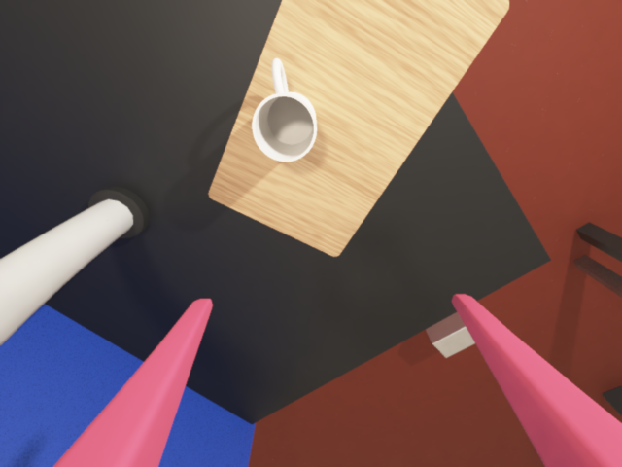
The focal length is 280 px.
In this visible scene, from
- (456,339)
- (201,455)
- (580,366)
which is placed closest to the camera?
(201,455)

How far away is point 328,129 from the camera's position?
418mm

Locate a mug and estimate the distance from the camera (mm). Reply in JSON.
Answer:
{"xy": [284, 121], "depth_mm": 409}

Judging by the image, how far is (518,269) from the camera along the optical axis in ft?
1.748

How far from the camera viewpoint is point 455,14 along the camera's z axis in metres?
0.352

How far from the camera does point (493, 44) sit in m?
1.025

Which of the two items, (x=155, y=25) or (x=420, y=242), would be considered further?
(x=420, y=242)

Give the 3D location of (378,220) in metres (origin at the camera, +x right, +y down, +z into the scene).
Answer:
(0.119, -0.023, 0.487)

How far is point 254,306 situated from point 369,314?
245mm

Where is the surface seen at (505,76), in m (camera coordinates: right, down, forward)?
(0.752, -0.606, 1.072)

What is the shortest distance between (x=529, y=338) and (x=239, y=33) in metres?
2.178

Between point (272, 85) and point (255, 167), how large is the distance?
0.122 meters

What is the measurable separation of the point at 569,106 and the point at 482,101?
1.156 feet

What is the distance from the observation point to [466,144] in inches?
16.81

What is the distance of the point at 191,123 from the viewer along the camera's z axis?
0.416 meters

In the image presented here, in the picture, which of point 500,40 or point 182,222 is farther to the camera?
point 500,40

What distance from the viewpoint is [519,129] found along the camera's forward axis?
1161mm

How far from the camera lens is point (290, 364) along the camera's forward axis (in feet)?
2.176
